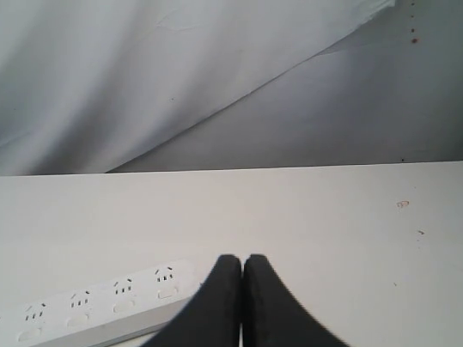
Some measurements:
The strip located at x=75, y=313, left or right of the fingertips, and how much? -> 6.0 inches left.
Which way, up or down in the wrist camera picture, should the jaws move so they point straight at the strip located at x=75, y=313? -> Down.
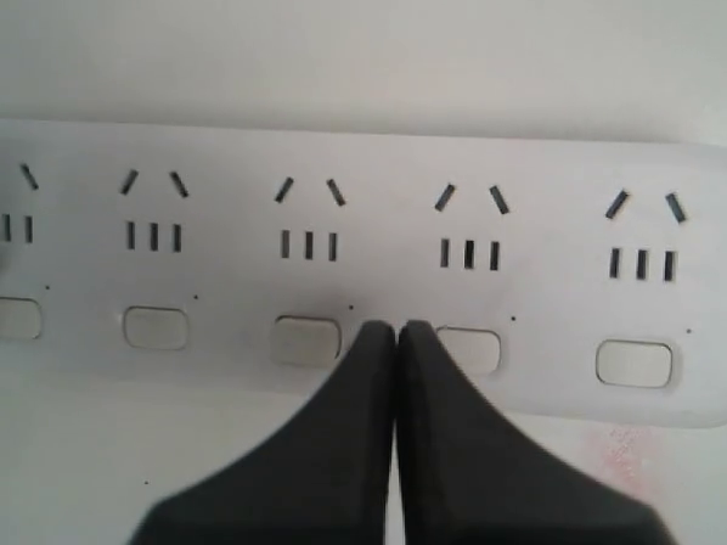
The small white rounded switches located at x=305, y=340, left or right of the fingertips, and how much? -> 0.9 inches left.
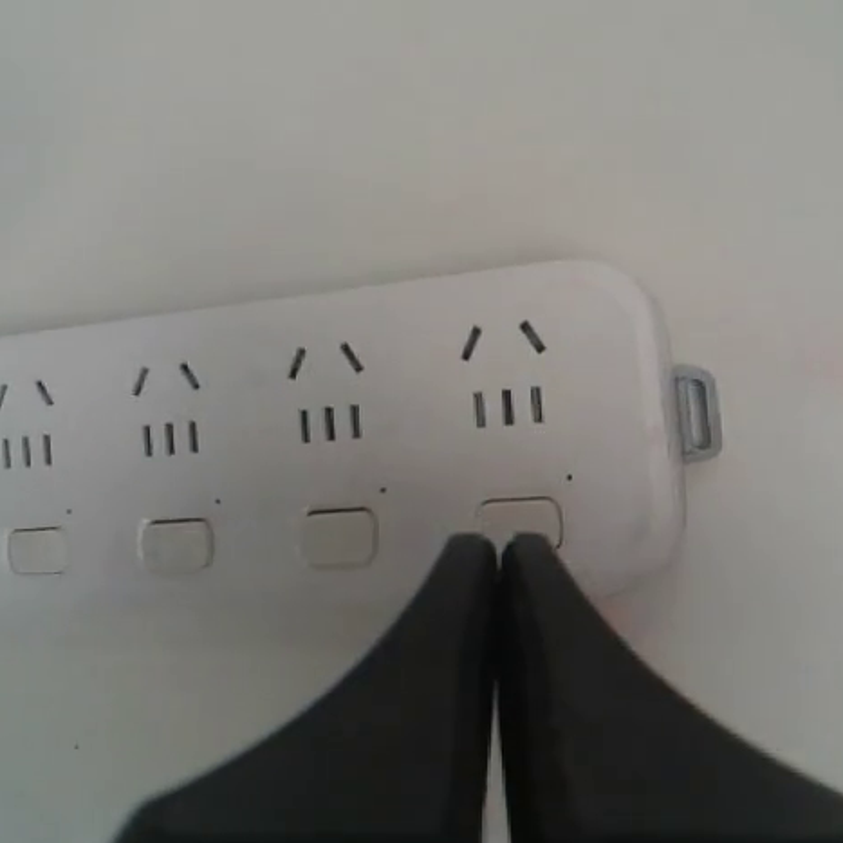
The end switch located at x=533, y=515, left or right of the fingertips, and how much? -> 0.4 inches right.
